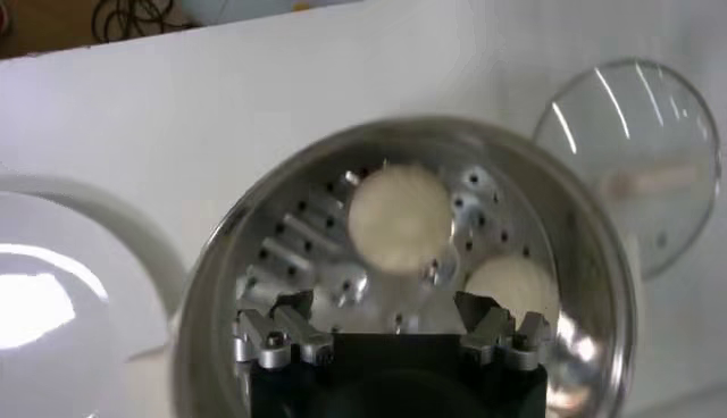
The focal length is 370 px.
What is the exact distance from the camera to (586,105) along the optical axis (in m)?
0.465

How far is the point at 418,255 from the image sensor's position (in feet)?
0.822

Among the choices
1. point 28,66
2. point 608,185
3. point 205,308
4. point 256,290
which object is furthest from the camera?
point 608,185

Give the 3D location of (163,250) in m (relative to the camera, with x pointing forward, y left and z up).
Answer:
(0.402, 0.222, -0.043)

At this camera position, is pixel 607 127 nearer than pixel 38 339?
No

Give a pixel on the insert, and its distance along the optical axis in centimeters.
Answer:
[290,245], 27.7 centimeters

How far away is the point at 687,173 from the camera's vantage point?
16.59 inches

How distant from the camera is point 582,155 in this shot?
1.543 ft

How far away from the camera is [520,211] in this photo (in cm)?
30.4

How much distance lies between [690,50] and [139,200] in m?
0.697

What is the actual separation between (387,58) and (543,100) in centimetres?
20.0

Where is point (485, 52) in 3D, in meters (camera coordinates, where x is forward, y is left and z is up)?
(0.437, -0.139, 0.186)

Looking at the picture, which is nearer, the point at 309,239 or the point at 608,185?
the point at 309,239

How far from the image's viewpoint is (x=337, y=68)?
412 millimetres

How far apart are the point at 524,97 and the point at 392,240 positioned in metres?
0.313

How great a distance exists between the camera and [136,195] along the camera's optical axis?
1.285 feet

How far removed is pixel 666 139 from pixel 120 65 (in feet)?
2.165

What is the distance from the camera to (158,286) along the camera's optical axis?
395 mm
